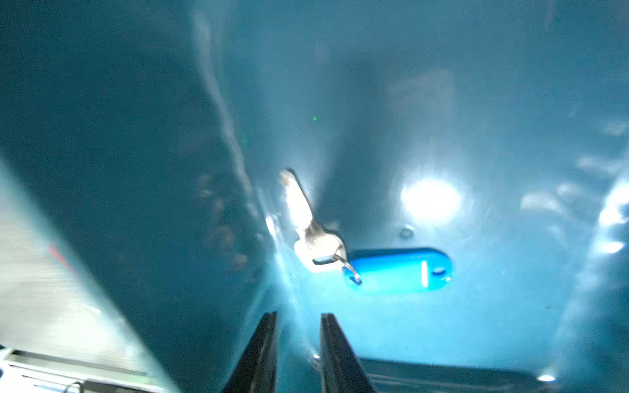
What distance is pixel [264, 85] from the camera at?
8cm
So how far away from us is pixel [493, 341] in this picture?
11cm
In three-dimensional space, how far apart are pixel [394, 143] and pixel [460, 101]?
2cm
What is the depth value of pixel [379, 141]?
8cm
Where along the depth axis is pixel [394, 143], counting from the camera?
8cm
ok so pixel [474, 210] and pixel [548, 16], which one is further away from the camera in this shot
pixel [474, 210]
